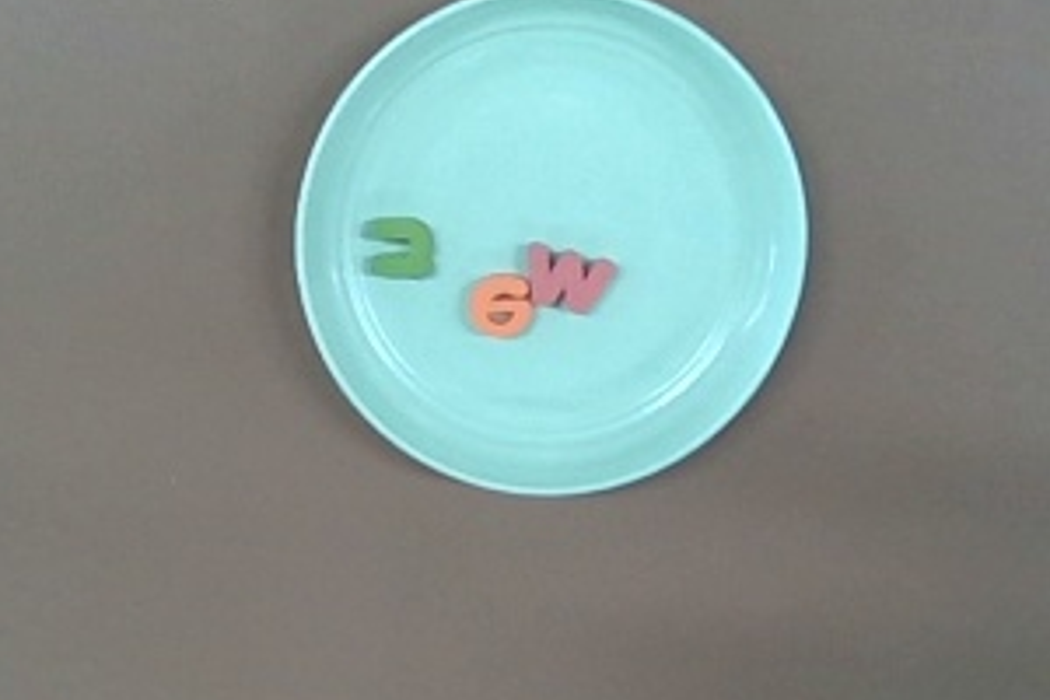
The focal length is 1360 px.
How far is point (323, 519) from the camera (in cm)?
58.4
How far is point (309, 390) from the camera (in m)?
0.569
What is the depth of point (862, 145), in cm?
54.0
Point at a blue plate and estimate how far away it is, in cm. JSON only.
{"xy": [558, 117], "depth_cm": 53.4}
